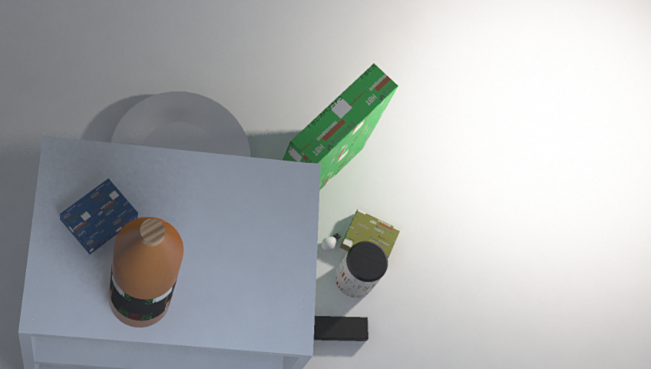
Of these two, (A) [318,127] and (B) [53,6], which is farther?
(B) [53,6]

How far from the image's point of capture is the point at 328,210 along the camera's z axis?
233.8 centimetres

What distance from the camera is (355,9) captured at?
8.178 ft

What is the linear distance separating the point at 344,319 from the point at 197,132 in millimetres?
436

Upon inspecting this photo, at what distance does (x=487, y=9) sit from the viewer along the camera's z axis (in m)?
2.548

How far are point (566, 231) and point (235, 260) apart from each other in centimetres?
79.9

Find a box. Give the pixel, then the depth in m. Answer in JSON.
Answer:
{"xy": [98, 216], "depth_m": 1.827}

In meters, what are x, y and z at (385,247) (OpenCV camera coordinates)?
(0.109, 0.114, 2.304)

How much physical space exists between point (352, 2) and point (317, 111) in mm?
248

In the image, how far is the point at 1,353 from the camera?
2.141m

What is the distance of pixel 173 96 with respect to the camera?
7.672 ft

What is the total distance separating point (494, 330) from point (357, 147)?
415mm

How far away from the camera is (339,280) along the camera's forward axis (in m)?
2.262

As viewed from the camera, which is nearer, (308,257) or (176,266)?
(176,266)

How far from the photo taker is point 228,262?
73.60 inches

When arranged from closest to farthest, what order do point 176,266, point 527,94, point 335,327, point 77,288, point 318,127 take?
point 176,266 → point 77,288 → point 318,127 → point 335,327 → point 527,94

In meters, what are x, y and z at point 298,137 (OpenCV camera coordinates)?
(-0.044, -0.076, 2.062)

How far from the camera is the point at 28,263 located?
1814 mm
